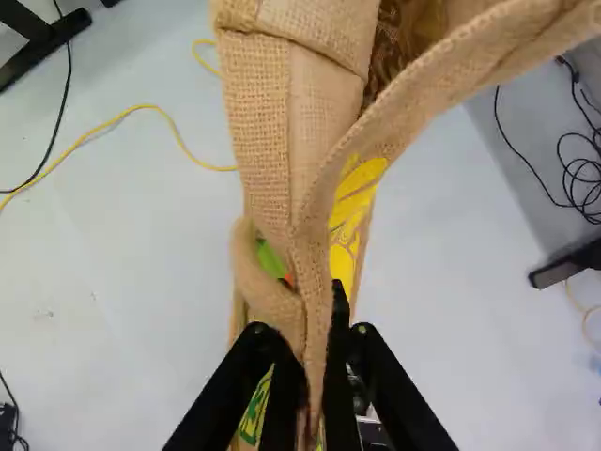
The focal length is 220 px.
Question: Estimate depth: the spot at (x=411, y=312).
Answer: Somewhere near 0.928 m.

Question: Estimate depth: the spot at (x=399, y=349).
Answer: Somewhere near 0.932 m.

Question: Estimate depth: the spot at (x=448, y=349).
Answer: Somewhere near 0.924 m.

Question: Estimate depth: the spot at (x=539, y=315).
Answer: Somewhere near 0.906 m.

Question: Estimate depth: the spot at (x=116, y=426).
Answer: Somewhere near 0.981 m.

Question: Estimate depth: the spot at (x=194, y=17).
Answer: Somewhere near 0.932 m.

